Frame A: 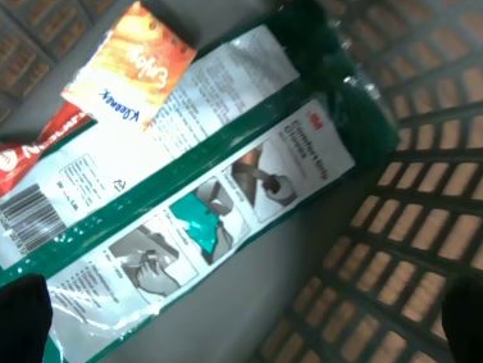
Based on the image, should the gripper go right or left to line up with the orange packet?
Left

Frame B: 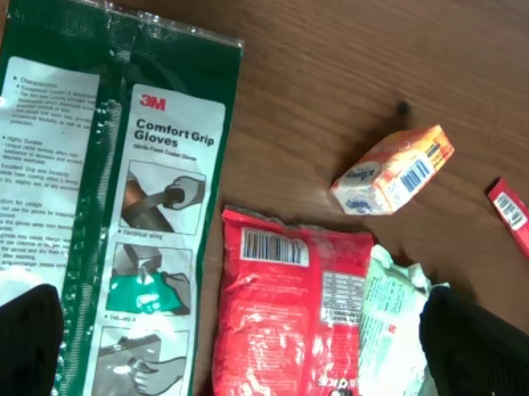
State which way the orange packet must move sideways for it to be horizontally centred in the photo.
Left

